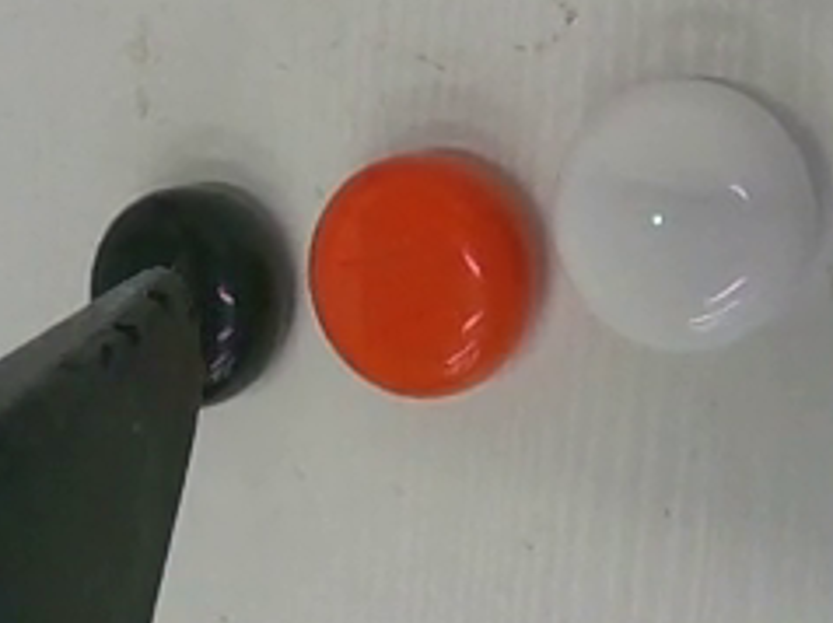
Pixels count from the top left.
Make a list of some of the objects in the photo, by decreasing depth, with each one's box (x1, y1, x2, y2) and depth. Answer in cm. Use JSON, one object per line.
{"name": "black round button", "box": [91, 182, 294, 402], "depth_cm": 29.2}
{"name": "red round button", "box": [308, 150, 539, 399], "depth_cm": 26.7}
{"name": "white round button", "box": [553, 80, 819, 350], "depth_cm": 25.3}

